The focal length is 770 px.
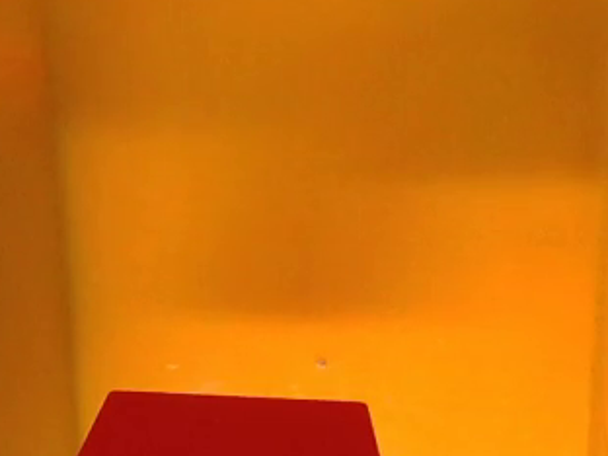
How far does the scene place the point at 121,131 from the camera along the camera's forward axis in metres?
0.137

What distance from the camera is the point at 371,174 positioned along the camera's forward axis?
5.37 inches

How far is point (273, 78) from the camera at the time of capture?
134 mm

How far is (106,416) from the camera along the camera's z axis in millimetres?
89

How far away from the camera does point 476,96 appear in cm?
13.4

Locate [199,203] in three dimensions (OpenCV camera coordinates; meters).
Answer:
(-0.019, -0.004, 0.139)

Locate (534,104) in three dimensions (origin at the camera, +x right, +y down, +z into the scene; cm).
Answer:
(3.8, -2.1, 13.4)

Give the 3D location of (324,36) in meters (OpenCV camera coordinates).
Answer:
(0.003, -0.033, 0.133)

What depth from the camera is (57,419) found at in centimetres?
13.6

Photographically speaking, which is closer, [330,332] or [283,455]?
[283,455]

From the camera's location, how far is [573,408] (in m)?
0.142

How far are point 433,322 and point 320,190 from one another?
0.103 feet

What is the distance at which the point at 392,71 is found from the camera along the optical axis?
0.438ft

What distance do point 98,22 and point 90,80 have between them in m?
0.010

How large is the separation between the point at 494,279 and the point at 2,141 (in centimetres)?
8.7

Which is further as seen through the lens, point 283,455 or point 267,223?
point 267,223

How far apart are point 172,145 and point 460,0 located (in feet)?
0.179

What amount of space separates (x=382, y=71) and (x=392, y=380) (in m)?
0.056

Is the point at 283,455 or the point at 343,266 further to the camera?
the point at 343,266

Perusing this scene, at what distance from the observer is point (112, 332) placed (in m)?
0.144

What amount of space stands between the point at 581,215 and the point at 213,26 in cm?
7.1
